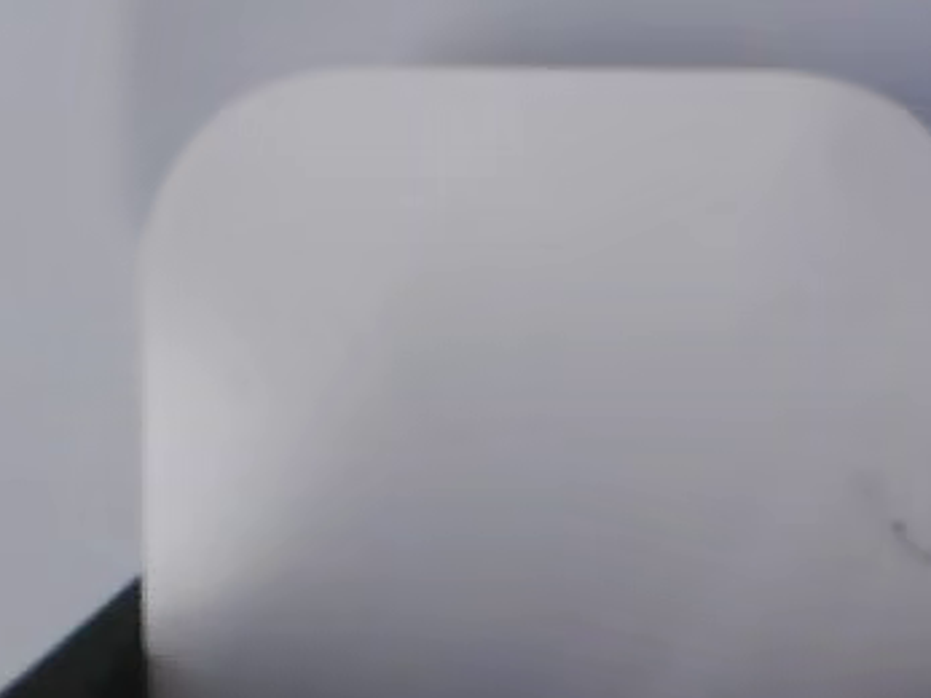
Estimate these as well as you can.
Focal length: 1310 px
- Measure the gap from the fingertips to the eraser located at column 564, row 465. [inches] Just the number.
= 1.2
